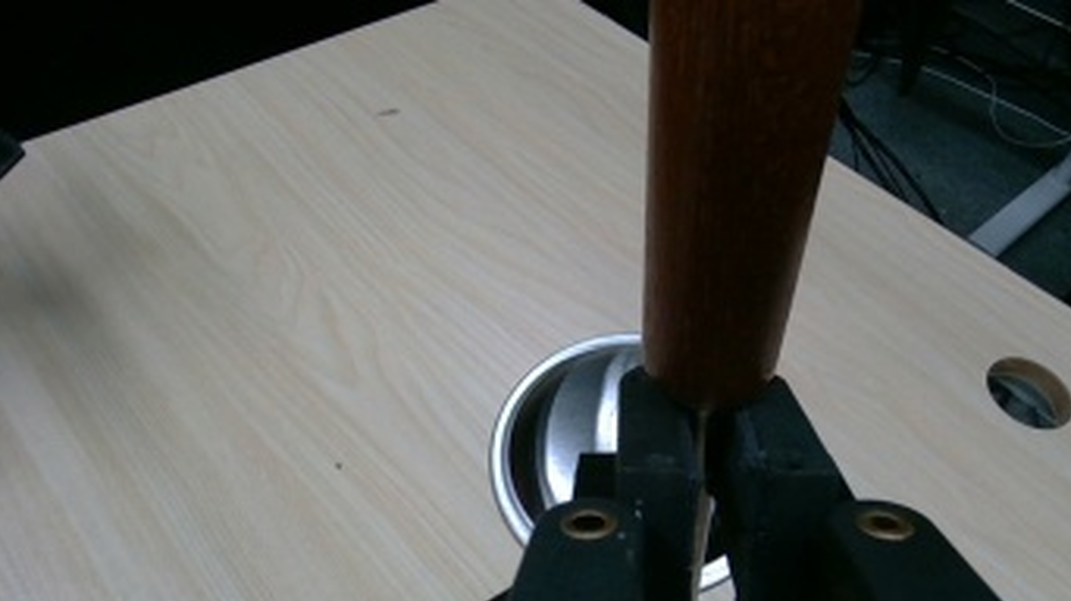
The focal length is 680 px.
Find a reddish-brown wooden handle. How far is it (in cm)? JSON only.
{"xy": [746, 73], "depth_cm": 6.3}
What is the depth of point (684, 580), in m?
0.079
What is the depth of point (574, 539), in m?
0.069
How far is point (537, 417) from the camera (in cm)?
34.6
